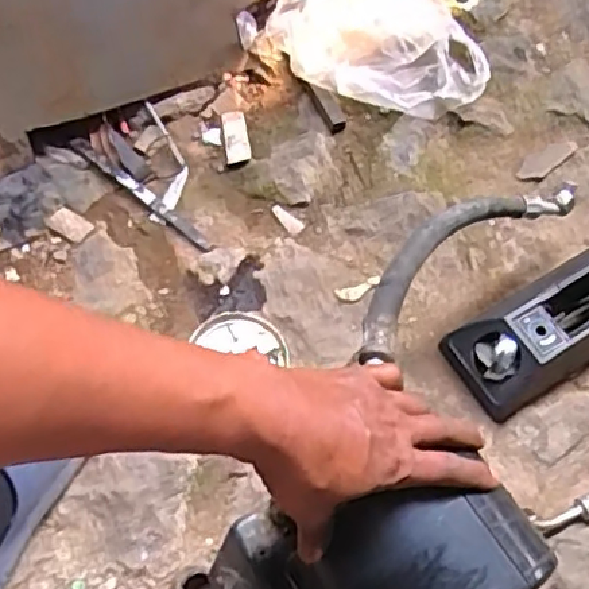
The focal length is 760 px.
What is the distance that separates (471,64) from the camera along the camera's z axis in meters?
0.980

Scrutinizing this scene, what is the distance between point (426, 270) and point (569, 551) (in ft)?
1.055

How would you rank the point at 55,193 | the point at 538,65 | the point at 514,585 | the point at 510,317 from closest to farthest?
the point at 514,585, the point at 510,317, the point at 55,193, the point at 538,65

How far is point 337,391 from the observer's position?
0.451 meters

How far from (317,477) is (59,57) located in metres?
0.611

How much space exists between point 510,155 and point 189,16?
42.7cm

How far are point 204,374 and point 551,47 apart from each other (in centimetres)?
84.2

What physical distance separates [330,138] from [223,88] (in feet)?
0.523

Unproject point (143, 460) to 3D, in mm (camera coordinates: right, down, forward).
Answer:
(-140, 154, 733)

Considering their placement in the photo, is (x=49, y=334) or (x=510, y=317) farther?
(x=510, y=317)

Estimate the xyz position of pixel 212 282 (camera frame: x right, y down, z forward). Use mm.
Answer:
(-90, -14, 845)

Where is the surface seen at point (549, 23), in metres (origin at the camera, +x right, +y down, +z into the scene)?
(0.357, -0.380, 1.034)

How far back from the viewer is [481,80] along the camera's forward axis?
0.974m

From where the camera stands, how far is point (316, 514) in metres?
0.440

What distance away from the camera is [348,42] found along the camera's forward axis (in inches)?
36.82

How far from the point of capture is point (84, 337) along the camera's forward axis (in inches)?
12.90

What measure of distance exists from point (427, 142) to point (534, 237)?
175mm

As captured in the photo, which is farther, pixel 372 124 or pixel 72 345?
pixel 372 124

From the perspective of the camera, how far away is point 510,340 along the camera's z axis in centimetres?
76.4

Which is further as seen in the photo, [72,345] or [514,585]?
[514,585]

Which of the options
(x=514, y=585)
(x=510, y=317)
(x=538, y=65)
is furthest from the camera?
(x=538, y=65)

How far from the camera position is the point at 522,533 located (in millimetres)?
482

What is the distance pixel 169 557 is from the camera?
0.723 metres
